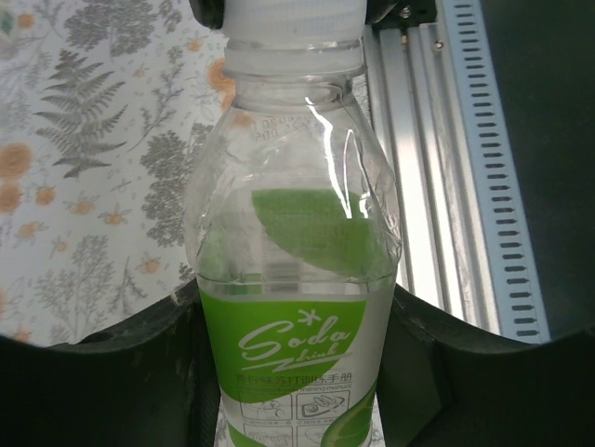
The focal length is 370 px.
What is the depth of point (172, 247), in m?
0.344
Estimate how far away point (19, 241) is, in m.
0.352
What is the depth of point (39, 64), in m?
0.402
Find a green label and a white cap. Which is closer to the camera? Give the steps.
Green label: at (273, 346), depth ≈ 9.0 cm
White cap: at (284, 37), depth ≈ 7.0 cm
Depths: 7.0 < 9.0
Answer: white cap
